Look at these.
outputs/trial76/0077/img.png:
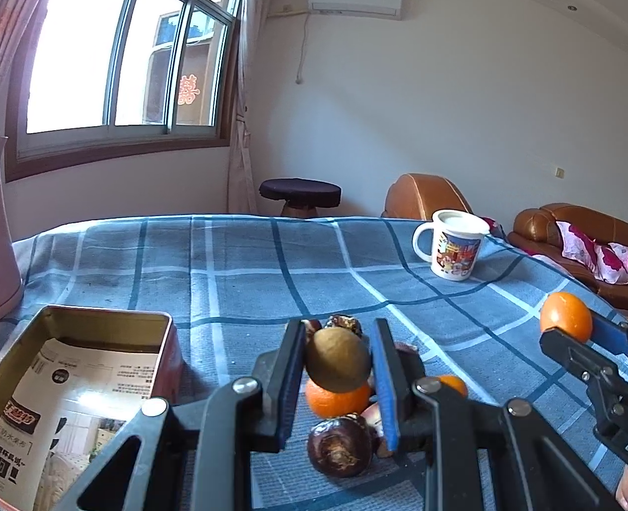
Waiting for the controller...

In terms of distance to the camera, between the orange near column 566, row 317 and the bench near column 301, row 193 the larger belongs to the bench.
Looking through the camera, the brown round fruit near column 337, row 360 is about 10.5 centimeters away.
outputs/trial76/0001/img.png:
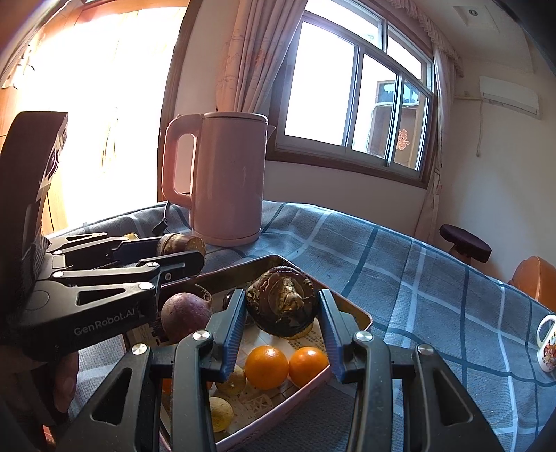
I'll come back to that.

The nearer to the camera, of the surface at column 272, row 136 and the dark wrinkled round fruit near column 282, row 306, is the dark wrinkled round fruit near column 282, row 306.
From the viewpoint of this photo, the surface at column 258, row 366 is 14.0 centimeters away.
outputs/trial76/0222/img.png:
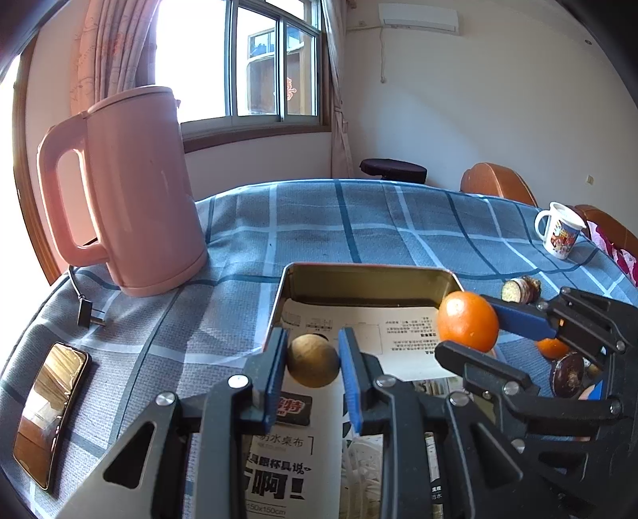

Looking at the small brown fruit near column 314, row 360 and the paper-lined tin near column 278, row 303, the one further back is the paper-lined tin.
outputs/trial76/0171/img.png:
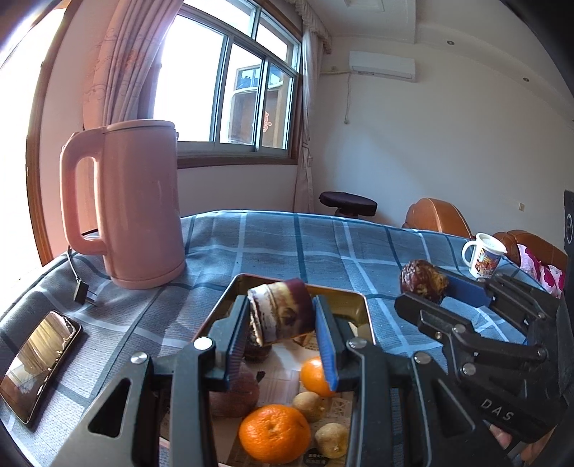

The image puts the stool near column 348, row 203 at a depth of 201.9 centimeters.
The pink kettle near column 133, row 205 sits 23.4 centimeters from the camera.
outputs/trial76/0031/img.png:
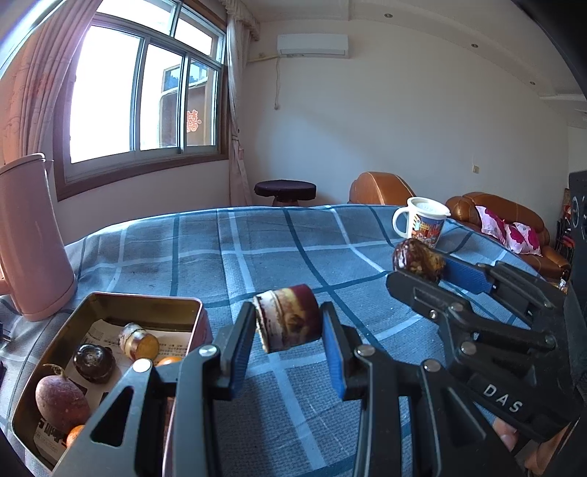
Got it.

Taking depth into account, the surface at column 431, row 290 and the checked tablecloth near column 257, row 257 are 28.1 centimeters apart.
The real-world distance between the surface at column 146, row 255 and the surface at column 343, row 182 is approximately 236.5 centimeters.
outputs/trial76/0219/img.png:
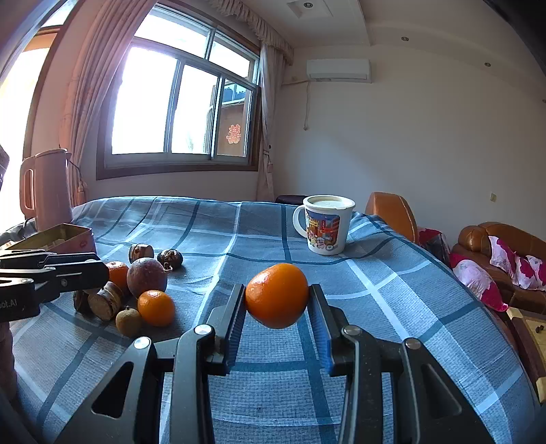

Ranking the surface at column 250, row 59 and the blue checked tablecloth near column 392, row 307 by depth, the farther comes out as the surface at column 250, row 59.
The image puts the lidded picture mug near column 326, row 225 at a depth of 35.9 centimeters.
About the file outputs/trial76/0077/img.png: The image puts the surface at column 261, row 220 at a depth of 47.3 centimeters.
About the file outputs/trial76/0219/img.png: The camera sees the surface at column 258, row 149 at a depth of 234.5 centimeters.
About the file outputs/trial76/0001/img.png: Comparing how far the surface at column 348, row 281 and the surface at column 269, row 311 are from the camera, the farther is the surface at column 348, row 281.
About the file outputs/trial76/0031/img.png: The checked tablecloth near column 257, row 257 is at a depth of 35.2 centimeters.
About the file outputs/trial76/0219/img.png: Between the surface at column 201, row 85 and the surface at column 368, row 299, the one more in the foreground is the surface at column 368, row 299.
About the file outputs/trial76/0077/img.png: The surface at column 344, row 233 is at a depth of 50.0 centimeters.
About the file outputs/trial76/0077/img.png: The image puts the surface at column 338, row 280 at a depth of 43.1 centimeters.
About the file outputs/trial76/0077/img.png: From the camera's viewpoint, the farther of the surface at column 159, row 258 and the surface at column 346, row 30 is the surface at column 346, row 30.
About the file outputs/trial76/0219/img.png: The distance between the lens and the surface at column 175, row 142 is 148.9 centimeters.
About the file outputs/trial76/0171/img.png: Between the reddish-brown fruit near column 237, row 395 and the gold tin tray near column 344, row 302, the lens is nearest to the reddish-brown fruit.
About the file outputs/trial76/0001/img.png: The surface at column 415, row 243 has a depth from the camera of 34.4 centimeters.
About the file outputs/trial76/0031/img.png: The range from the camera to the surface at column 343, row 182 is 237.7 centimeters.
